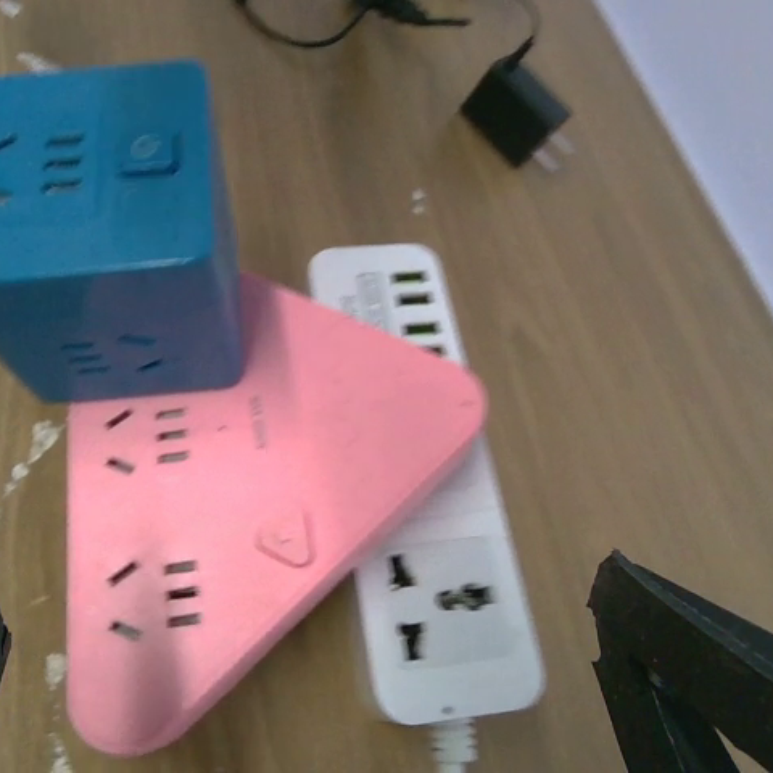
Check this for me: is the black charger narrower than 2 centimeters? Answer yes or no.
No.
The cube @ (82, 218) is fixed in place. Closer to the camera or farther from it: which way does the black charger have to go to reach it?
Closer.
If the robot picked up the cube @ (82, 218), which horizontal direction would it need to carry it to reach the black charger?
Right.
